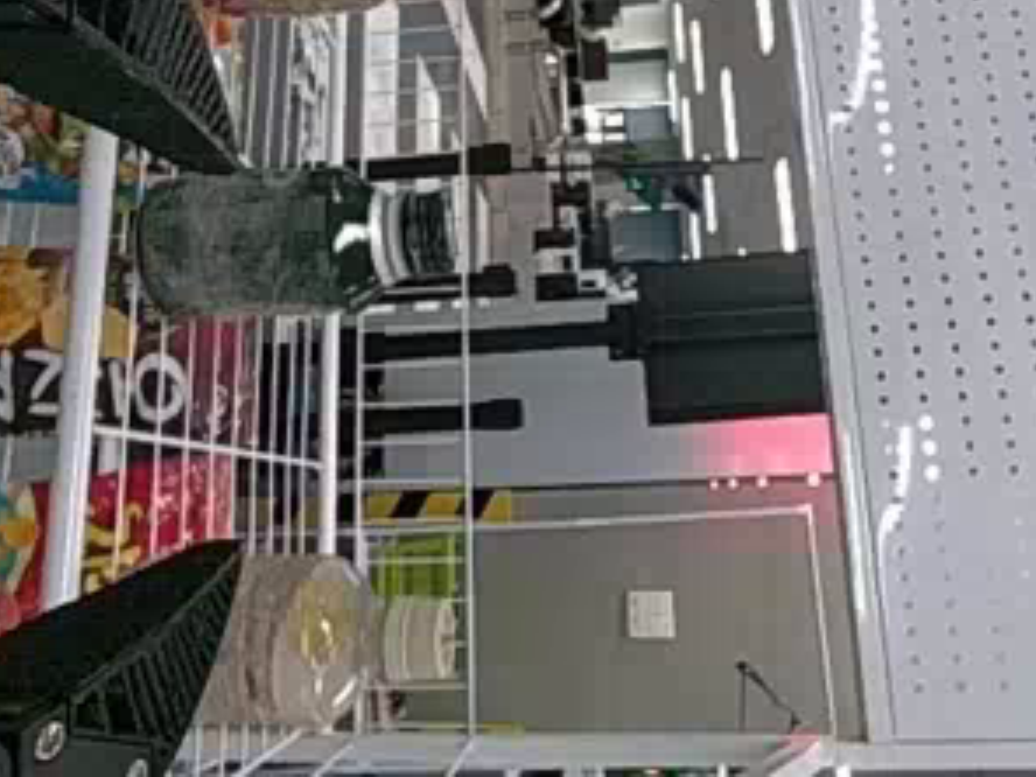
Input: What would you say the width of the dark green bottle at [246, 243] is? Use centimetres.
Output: 5.7 centimetres
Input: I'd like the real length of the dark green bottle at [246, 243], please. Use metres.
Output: 0.133 metres
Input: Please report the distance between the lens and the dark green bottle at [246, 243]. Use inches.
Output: 12.3 inches
